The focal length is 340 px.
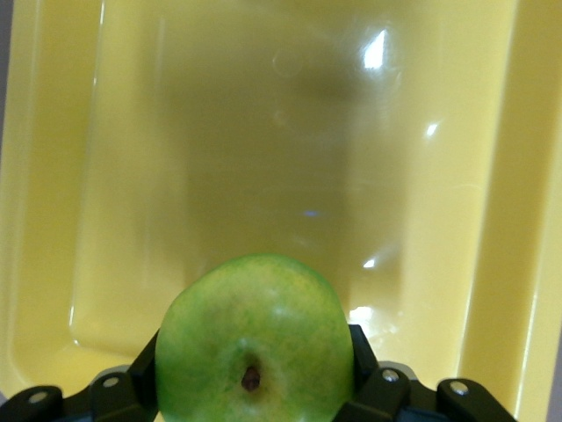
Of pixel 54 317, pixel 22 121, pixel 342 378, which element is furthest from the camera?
pixel 54 317

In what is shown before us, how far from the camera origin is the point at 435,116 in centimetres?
16.7

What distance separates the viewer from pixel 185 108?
181 mm

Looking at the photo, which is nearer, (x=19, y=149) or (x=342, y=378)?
(x=342, y=378)

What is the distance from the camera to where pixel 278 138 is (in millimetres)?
176

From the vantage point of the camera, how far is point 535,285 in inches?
5.68

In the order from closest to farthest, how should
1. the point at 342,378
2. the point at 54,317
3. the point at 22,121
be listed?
the point at 342,378 → the point at 22,121 → the point at 54,317

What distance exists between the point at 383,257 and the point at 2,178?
188 mm

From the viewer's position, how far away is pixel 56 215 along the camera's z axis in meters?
0.177

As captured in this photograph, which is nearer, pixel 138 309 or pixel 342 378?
pixel 342 378

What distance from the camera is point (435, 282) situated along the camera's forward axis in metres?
0.170

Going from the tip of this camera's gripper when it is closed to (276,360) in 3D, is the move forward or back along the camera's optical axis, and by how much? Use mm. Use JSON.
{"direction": "back", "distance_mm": 55}

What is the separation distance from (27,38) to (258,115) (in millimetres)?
113

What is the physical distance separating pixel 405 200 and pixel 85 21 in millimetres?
190

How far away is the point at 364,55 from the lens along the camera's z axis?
17.0 cm

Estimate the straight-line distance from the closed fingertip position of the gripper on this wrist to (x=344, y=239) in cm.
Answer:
6.3

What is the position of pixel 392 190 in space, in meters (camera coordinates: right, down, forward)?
(0.055, -0.011, 0.171)

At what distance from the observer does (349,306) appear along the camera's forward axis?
0.573 feet

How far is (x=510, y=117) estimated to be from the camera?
16.1 cm

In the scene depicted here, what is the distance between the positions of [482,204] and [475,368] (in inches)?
3.17

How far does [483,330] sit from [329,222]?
0.090 m

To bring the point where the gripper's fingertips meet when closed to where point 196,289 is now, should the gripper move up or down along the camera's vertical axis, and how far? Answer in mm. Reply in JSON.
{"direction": "up", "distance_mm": 32}

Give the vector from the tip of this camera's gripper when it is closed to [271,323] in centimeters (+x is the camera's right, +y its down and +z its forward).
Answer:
(0.7, -2.4, -5.4)

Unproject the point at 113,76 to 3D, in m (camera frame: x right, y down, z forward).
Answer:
(-0.093, -0.074, 0.184)

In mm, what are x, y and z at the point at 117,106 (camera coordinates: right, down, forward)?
(-91, -58, 185)

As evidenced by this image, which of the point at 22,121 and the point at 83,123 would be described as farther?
the point at 83,123

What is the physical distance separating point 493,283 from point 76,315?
0.724 ft
